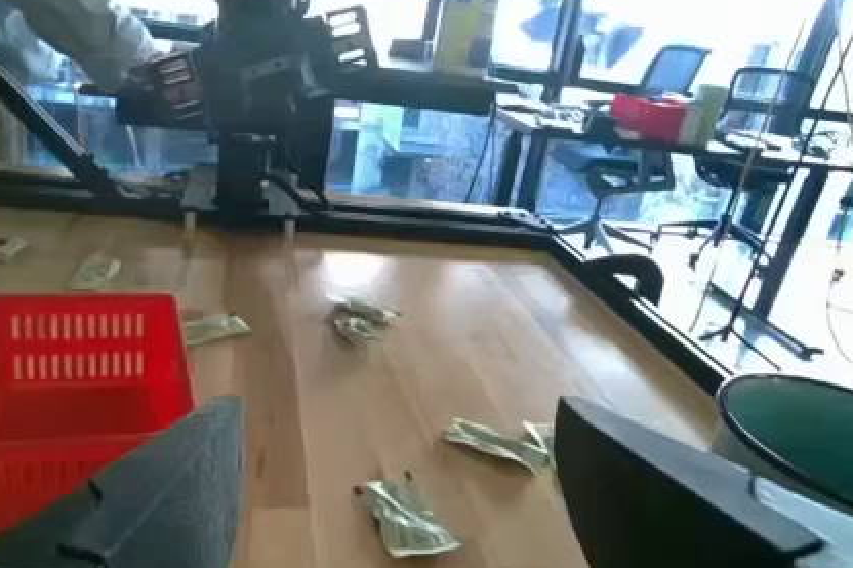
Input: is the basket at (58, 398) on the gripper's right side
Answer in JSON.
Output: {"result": false}
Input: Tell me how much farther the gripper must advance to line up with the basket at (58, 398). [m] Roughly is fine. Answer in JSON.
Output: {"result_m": 0.25}
